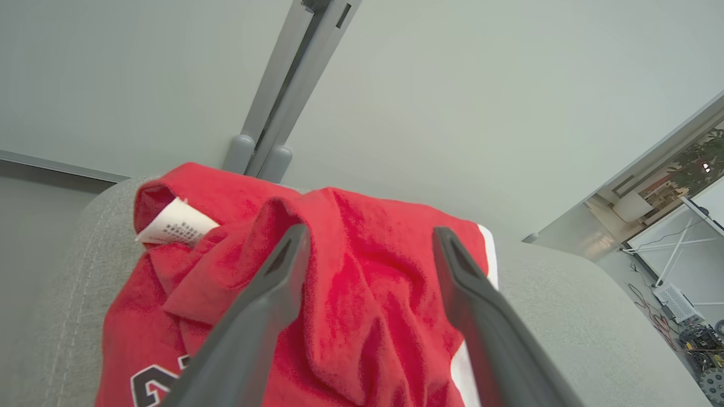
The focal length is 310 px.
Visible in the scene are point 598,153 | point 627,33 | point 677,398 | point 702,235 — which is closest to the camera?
point 677,398

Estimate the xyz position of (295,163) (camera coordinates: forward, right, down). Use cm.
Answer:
(63.2, -13.5, -8.2)

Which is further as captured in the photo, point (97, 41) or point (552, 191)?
point (552, 191)

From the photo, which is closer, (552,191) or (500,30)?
(500,30)

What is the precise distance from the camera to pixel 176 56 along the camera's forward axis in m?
0.44

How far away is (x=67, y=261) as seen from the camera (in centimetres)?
21.6

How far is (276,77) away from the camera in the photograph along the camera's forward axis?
502 mm

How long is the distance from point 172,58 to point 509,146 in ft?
2.32

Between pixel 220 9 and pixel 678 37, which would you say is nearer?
pixel 220 9

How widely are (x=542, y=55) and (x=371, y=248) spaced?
2.096ft

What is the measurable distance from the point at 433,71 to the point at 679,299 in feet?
10.69

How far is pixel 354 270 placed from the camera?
0.13m

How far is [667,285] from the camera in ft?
8.46

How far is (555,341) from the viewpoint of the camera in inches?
15.37

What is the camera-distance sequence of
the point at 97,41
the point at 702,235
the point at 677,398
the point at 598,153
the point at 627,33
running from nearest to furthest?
the point at 97,41
the point at 677,398
the point at 627,33
the point at 598,153
the point at 702,235

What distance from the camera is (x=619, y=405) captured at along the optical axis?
0.37m

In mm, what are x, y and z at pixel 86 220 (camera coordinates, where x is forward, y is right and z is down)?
(243, -224, 14)

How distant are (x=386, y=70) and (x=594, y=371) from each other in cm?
54.0

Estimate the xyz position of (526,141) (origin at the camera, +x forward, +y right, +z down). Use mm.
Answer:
(755, 399, -150)

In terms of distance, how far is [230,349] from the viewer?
6.4cm

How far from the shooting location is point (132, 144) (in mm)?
512

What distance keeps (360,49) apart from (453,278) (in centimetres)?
50.1

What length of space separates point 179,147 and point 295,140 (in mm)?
202
